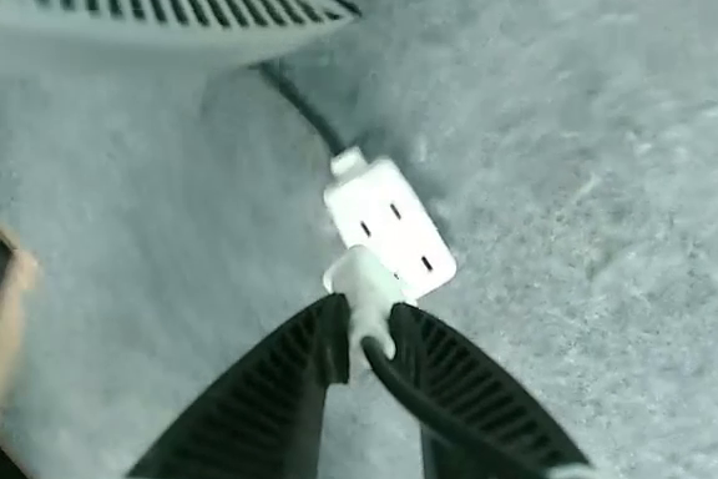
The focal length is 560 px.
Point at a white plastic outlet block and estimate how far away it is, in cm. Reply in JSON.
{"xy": [388, 222], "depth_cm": 20.1}
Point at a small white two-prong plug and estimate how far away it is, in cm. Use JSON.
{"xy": [360, 285], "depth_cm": 13.5}
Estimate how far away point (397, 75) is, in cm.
21.0
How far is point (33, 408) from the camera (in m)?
0.206
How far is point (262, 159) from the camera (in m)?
0.207
